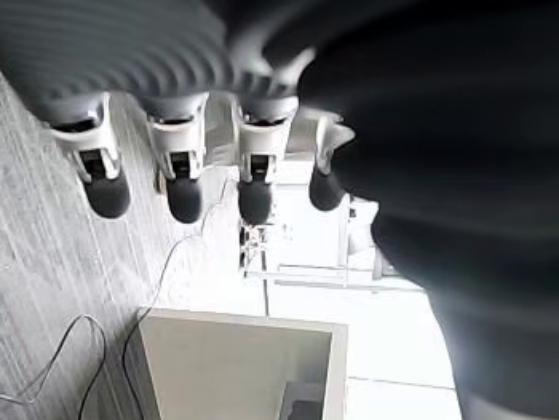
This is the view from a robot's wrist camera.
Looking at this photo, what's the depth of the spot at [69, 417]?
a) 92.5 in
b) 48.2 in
b
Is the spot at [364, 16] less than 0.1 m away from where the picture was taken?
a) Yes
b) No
a
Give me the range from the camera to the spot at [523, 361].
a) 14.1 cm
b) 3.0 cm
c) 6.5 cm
c
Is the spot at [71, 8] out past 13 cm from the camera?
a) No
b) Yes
a
